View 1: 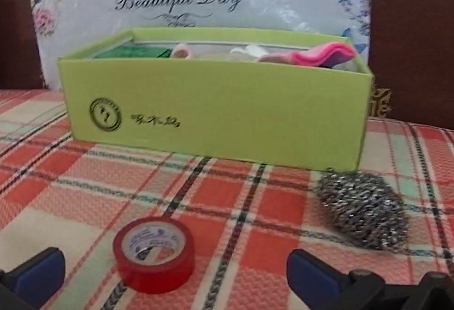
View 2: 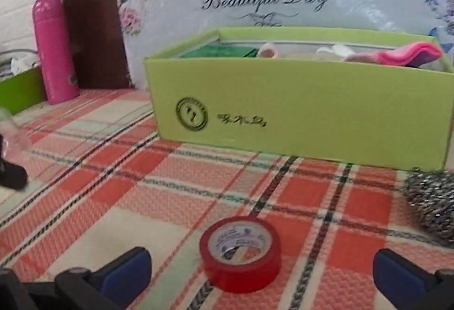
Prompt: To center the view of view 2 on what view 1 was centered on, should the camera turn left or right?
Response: right

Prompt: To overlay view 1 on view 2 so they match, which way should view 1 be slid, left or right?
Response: right

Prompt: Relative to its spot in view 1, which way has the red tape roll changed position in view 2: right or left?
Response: right

